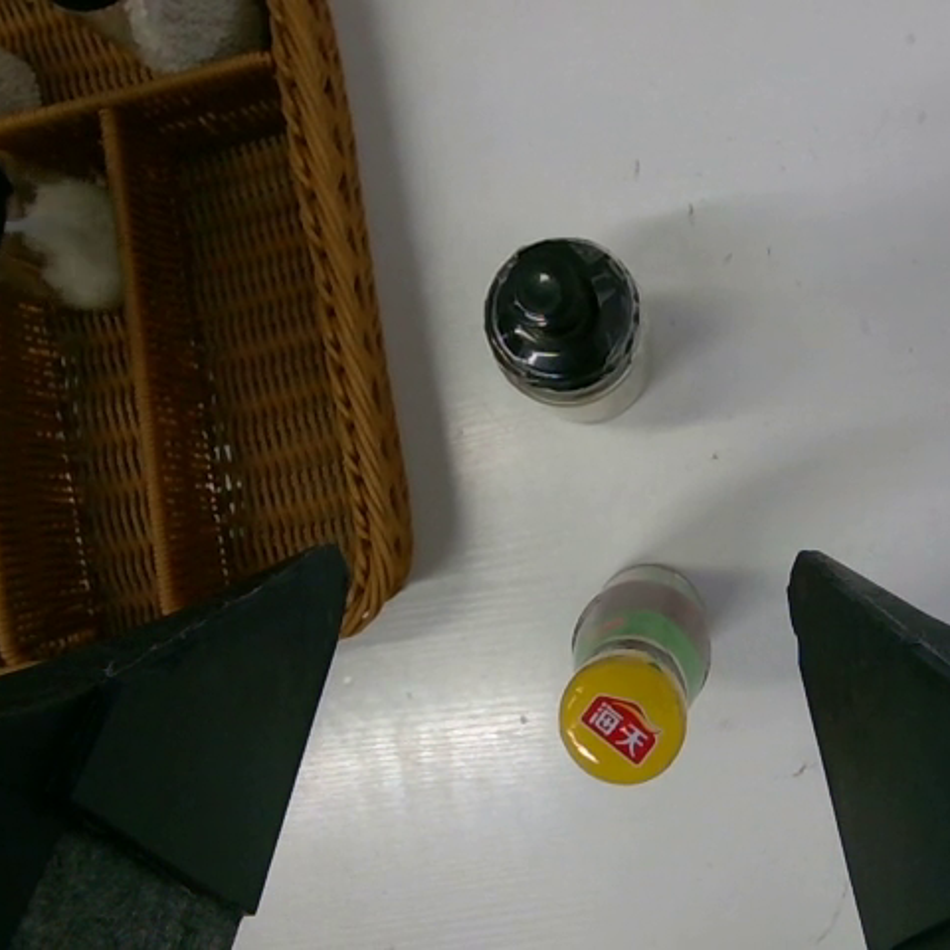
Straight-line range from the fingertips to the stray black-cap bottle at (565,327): fourteen centimetres.
